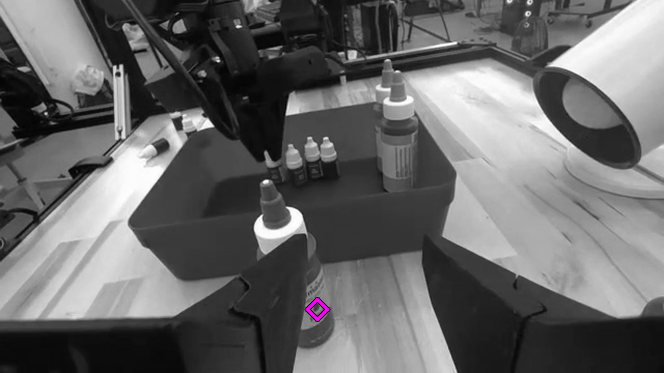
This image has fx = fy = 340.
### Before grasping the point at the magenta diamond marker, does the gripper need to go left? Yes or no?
yes

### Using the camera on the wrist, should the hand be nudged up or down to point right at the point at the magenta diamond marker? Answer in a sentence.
In the gripper's camera frame, the direction toward the point at the magenta diamond marker is down.

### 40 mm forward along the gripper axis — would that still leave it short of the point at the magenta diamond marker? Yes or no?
yes

